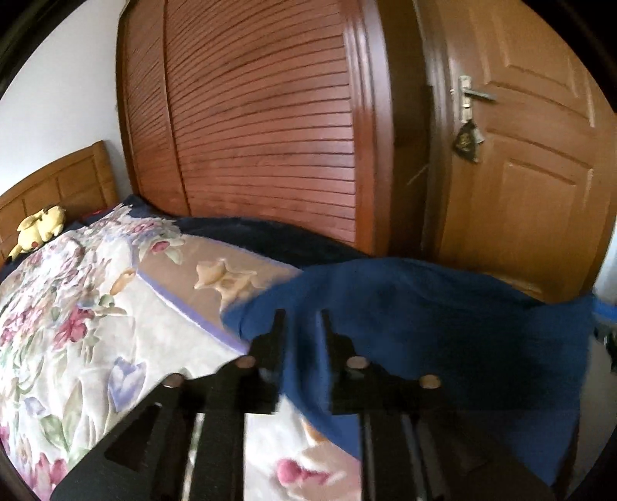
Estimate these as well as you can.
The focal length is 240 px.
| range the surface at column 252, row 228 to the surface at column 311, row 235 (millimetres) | 122 |
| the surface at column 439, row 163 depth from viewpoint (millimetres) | 658 |
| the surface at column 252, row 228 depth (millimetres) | 476 |
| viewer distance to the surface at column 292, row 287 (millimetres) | 294 |
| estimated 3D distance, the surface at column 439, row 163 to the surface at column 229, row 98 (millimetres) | 667 |
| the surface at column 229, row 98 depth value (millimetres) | 433 |
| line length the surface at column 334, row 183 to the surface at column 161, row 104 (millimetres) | 719 |
